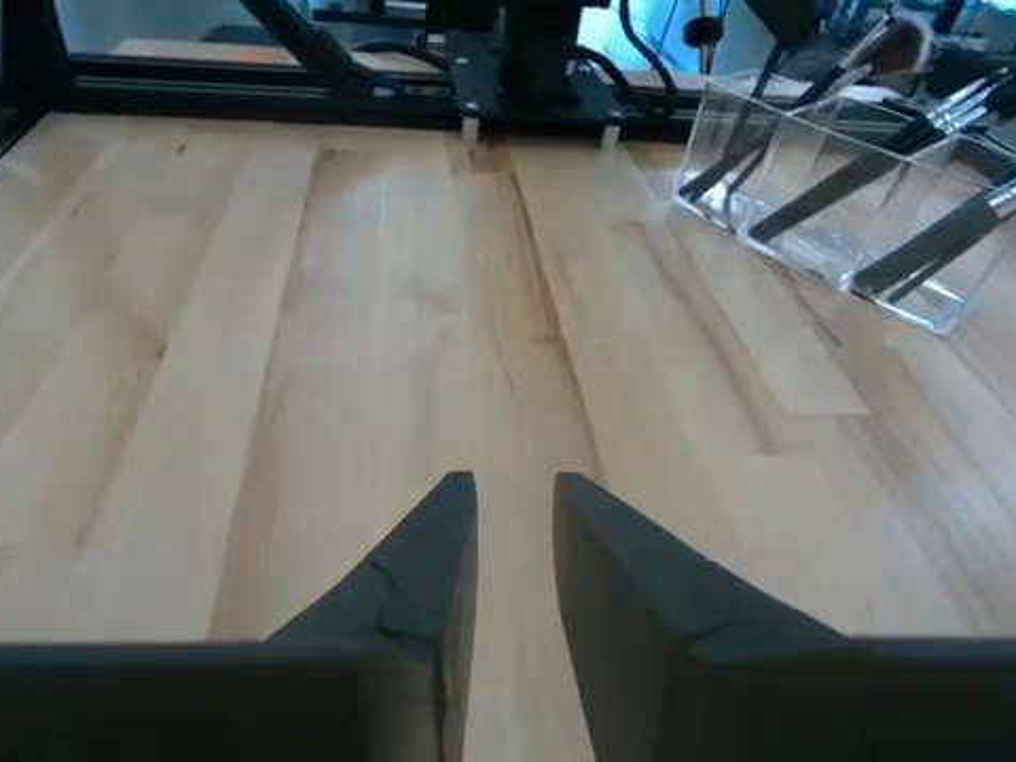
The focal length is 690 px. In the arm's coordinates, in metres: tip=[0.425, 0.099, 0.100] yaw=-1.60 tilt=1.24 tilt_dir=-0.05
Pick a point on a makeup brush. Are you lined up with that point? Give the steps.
Makeup brush: at (970, 223)
Going straight down, the gripper lands: below the picture
Offset right in the picture ≈ 0.237 m
Offset up in the picture ≈ 0.228 m
Picture right, in the arm's axes = (cos(yaw), sin(yaw)) = (cos(-1.60), sin(-1.60)) = (-0.029, -1.000)
Picture up, in the arm's axes = (-sin(yaw), cos(yaw)) = (1.000, -0.029)
Move = offset right × picture right + offset up × picture up = 0.237 × (-0.029, -1.000) + 0.228 × (1.000, -0.029) = (0.221, -0.244) m
Target = tip + move = (0.425, 0.099) + (0.221, -0.244) = (0.646, -0.145) m
Distance to move = √(0.221² + (-0.244)²) = 0.329 m
Lined up (within 0.02 m)? 0.329 ≥ 0.02, so no
